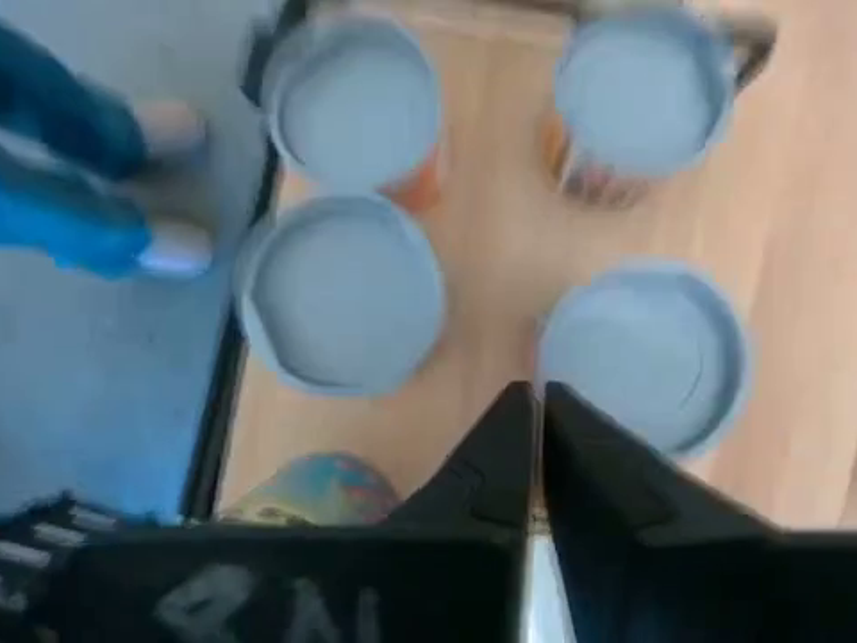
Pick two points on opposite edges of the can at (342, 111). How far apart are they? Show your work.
Actual span ≈ 6.3 cm
Opposite edges: (265, 111), (440, 111)
Apparent span = 440 - 265 = 175 px
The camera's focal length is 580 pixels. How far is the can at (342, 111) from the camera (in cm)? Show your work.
Depth = focal length * actual span / apparent span = 580 * 6.3 / 175 = 20.9 cm
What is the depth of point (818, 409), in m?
0.398
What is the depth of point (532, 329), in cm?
25.9
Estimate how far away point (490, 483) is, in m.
0.067
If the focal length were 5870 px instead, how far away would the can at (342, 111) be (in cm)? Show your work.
Depth = focal length * actual span / apparent span = 5870 * 6.3 / 175 = 211.3 cm
